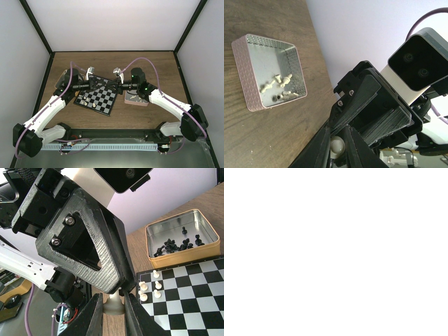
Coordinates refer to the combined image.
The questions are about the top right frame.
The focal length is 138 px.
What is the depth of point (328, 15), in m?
0.72
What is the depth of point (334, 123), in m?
0.10
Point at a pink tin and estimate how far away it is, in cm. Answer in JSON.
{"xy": [241, 66], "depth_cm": 30.2}
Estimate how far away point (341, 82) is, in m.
0.19
